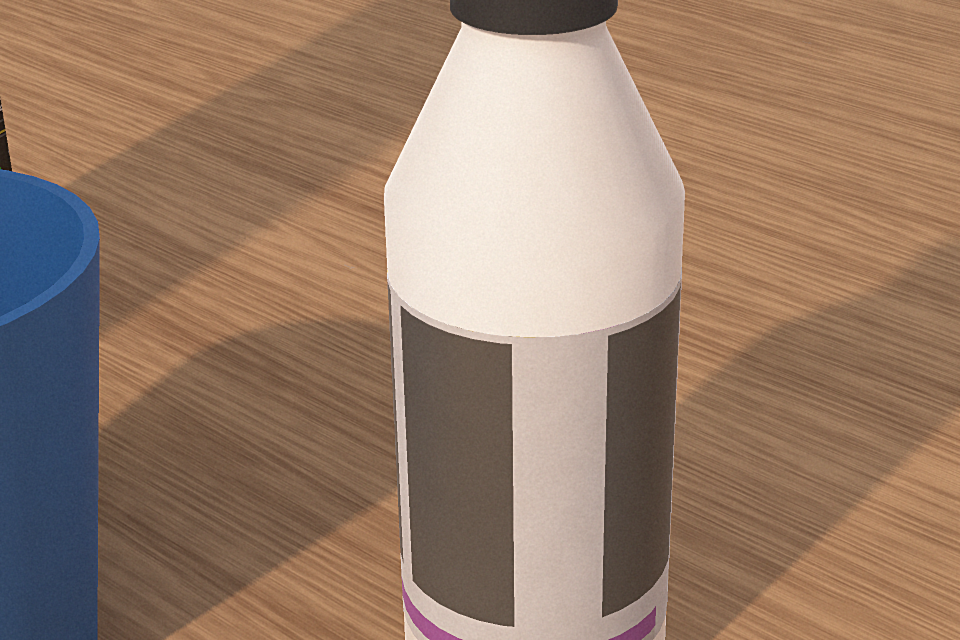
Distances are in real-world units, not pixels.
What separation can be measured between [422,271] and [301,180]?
0.294m

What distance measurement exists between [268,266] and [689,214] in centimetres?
13.9

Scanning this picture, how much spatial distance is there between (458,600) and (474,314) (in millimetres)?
67

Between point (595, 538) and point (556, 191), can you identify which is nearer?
point (556, 191)

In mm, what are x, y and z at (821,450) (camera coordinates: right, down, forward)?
(88, 34, 453)

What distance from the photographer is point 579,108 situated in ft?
1.002

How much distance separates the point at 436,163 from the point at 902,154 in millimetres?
342

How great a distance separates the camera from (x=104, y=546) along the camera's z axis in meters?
0.421

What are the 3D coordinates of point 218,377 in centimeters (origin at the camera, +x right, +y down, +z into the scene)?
(-7.3, 1.6, 49.0)

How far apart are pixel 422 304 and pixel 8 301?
10.9cm

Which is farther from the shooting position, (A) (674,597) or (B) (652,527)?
(A) (674,597)

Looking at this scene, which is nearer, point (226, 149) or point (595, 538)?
point (595, 538)

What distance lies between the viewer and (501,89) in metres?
0.305

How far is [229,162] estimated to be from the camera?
0.619 m

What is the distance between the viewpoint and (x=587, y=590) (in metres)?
0.343

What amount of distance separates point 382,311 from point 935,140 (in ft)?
0.744

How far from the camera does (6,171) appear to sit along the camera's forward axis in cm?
37.1

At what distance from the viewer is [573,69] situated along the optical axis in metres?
0.305

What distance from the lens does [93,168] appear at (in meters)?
0.616

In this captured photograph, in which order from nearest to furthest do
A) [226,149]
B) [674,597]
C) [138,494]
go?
[674,597]
[138,494]
[226,149]

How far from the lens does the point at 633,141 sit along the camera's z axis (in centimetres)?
31.2

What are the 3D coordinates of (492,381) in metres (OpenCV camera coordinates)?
(0.002, 0.011, 0.319)

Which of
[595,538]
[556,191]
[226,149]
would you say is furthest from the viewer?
[226,149]
